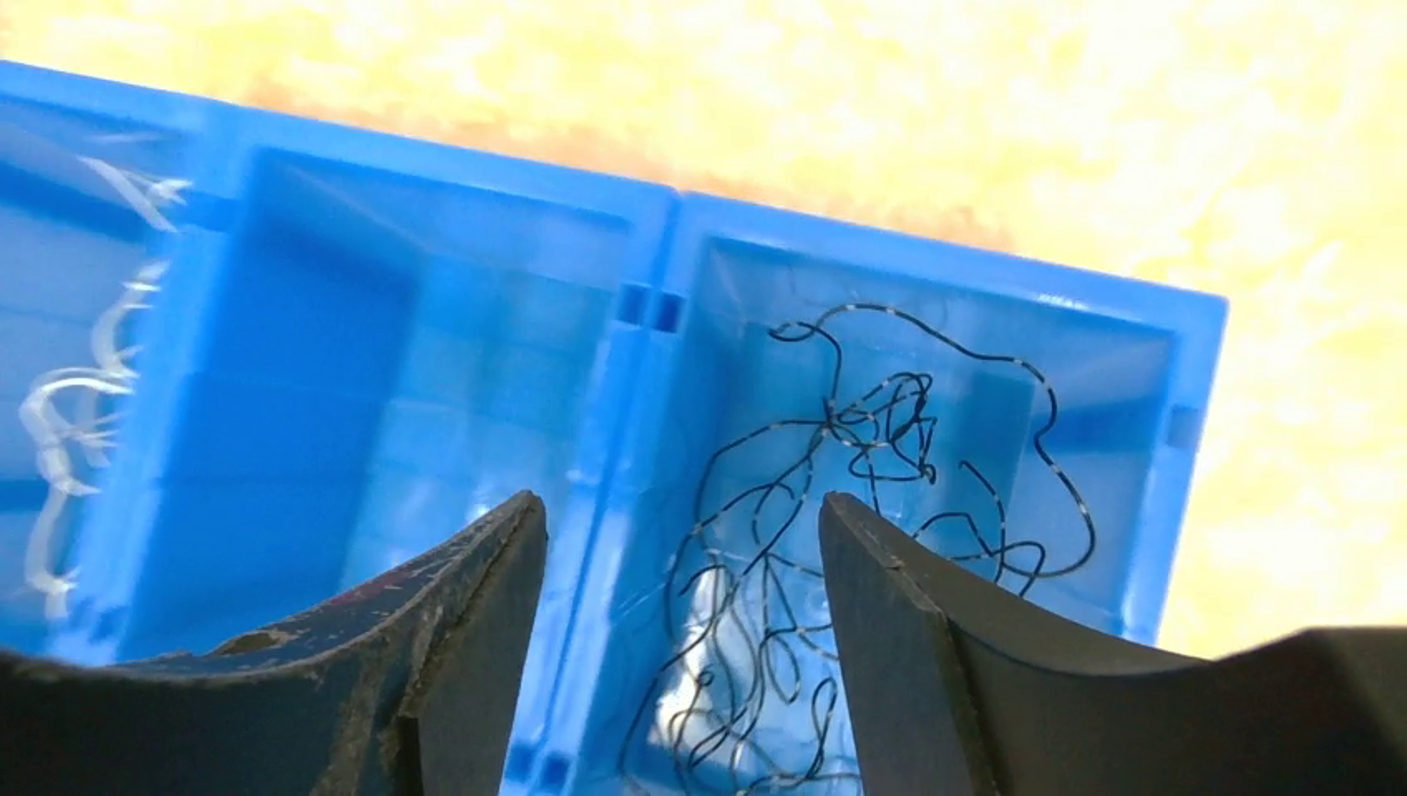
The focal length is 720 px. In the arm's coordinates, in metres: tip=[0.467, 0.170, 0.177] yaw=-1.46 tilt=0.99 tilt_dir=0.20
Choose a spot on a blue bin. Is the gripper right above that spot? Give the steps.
Blue bin: at (354, 330)
Going straight down, the gripper lands at: (742, 495)
Error right in the image: about -0.159 m
Error up in the image: about 0.068 m
Image right, in the arm's axes = (cos(yaw), sin(yaw)) = (cos(-1.46), sin(-1.46)) = (0.111, -0.994)
Image up, in the arm's axes = (-sin(yaw), cos(yaw)) = (0.994, 0.111)
Move = error right * image right + error up * image up = -0.159 * (0.111, -0.994) + 0.068 * (0.994, 0.111) = (0.050, 0.166) m
New position = tip + move = (0.467, 0.170) + (0.050, 0.166) = (0.517, 0.336) m
Length of the move = sqrt(0.050^2 + 0.166^2) = 0.173 m
Lined up (within 0.02 m)? 0.173 >= 0.02, so no
